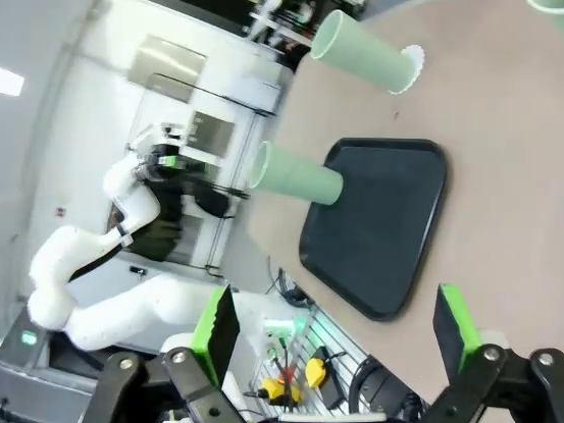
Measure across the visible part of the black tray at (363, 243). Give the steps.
Actual span ≈ 26.0 cm
Edges: (345, 298), (397, 139)
Span in pixels = √((397 − 345)² + (298 − 139)²) = 167 px
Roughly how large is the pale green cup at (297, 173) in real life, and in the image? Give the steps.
Actual span ≈ 16.7 cm
Edges: (253, 163), (342, 183)
Span in pixels = √((342 − 253)² + (183 − 163)²) = 91 px
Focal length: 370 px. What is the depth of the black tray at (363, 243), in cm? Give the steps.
Distance = focal length × actual span ÷ span in pixels = 370 × 26.0 ÷ 167 = 57.6 cm
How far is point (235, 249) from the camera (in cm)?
400.6
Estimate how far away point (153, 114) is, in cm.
389.2
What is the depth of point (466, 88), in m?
0.475
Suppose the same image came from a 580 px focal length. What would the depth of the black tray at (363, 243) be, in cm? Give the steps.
Distance = focal length × actual span ÷ span in pixels = 580 × 26.0 ÷ 167 = 90.3 cm
